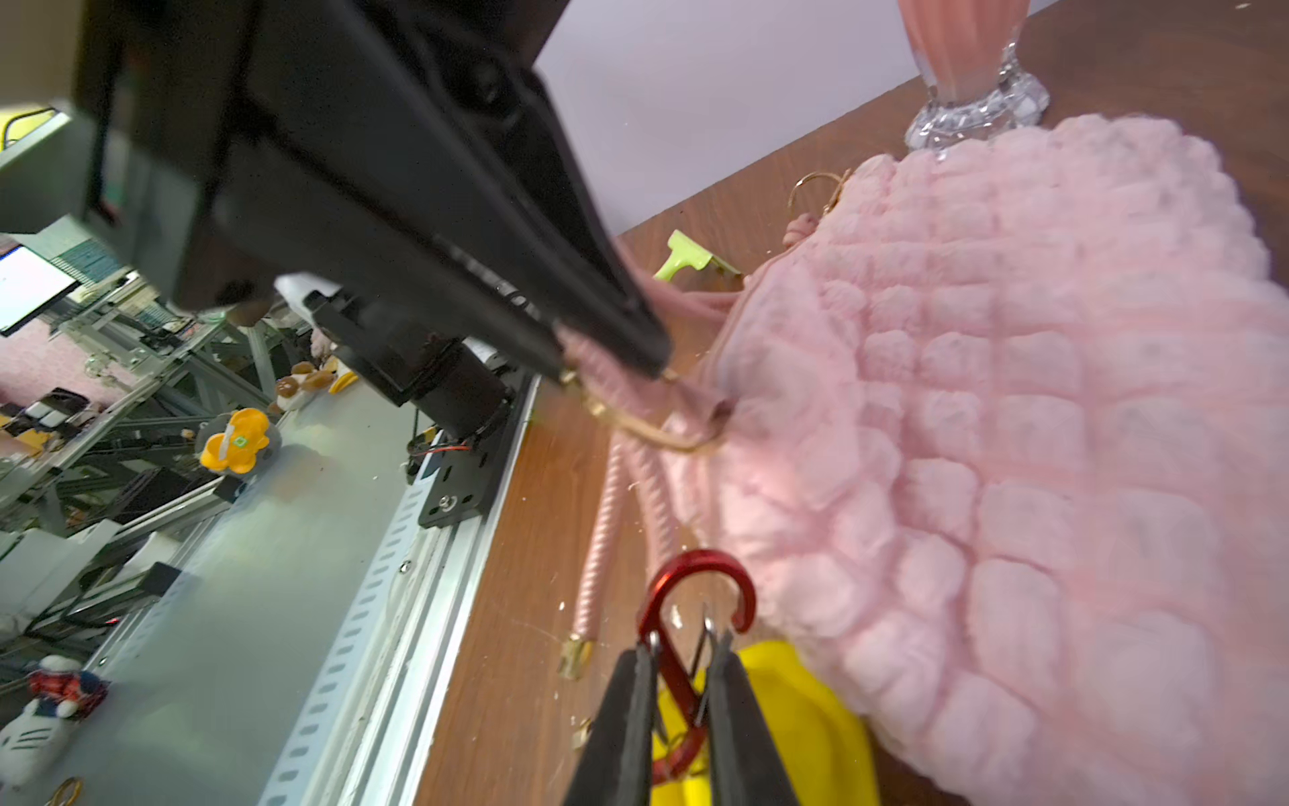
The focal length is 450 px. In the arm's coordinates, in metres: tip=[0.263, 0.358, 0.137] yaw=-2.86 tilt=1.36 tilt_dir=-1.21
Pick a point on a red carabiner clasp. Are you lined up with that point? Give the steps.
Red carabiner clasp: at (682, 692)
Going straight down, the gripper lands at: (665, 660)
Error right in the image ≈ 0.004 m
Error up in the image ≈ -0.005 m
Image right, in the arm's axes = (cos(yaw), sin(yaw)) = (cos(-2.86), sin(-2.86)) = (-0.961, -0.278)
Image up, in the arm's axes = (-sin(yaw), cos(yaw)) = (0.278, -0.961)
Move = error right × image right + error up × image up = 0.004 × (-0.961, -0.278) + (-0.005) × (0.278, -0.961) = (-0.005, 0.004) m
Goal = tip + move = (0.263, 0.358) + (-0.005, 0.004) = (0.258, 0.362) m
Distance to move = √((-0.005)² + 0.004²) = 0.006 m
Lined up (within 0.02 m)? 0.006 < 0.02, so yes
